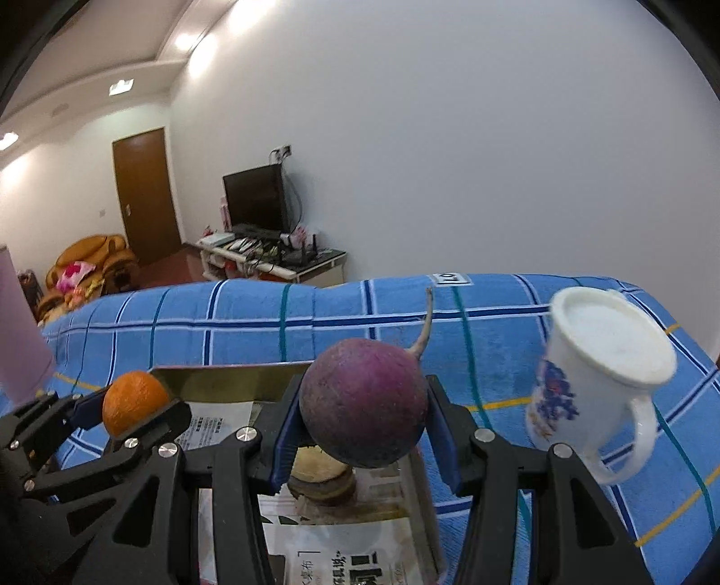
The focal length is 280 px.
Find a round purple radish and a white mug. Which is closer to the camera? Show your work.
Round purple radish: pixel (363, 393), depth ≈ 8.2 cm
White mug: pixel (586, 368), depth ≈ 10.3 cm
Depths: 8.2 < 10.3
Closer to the camera: round purple radish
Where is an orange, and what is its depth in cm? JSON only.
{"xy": [136, 394], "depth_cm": 10.1}
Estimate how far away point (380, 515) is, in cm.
12.6
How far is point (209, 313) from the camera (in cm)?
23.8
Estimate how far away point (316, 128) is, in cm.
128.0
